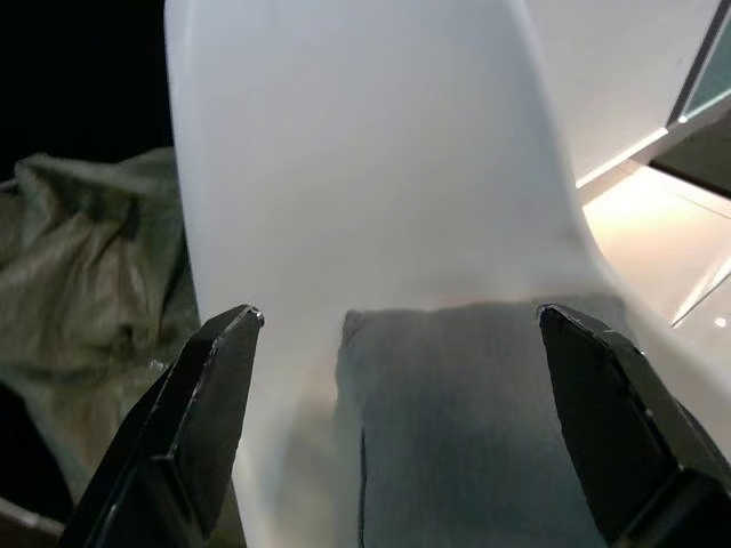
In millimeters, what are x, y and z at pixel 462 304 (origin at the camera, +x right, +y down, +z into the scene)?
(85, 30, 427)

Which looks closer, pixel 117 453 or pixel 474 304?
pixel 117 453

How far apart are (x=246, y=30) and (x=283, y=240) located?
6.37 inches

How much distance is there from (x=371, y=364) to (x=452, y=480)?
0.417ft

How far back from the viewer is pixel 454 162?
0.451 meters

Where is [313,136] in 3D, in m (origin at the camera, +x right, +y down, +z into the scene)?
(-0.046, -0.112, 0.389)

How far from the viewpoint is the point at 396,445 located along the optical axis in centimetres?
35.7

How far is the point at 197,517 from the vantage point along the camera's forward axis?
0.073 metres

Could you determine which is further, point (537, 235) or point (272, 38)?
point (537, 235)

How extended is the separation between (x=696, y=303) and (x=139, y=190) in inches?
43.59

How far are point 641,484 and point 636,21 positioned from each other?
1129mm

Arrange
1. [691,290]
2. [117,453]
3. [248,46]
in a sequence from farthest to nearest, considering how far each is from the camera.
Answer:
1. [691,290]
2. [248,46]
3. [117,453]

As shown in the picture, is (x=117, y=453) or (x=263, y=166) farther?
(x=263, y=166)

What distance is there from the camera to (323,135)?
394 mm

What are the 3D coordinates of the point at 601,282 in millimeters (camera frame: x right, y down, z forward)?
(214, 11, 427)

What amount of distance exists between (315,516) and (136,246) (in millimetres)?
286

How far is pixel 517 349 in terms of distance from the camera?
360 mm

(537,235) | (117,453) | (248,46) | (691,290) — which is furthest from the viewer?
(691,290)

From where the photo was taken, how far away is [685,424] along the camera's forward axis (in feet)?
0.229

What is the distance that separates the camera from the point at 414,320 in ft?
1.380

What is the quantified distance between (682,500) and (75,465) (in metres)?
0.590

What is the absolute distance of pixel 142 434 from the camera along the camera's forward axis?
68mm

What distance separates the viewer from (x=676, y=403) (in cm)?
7.4
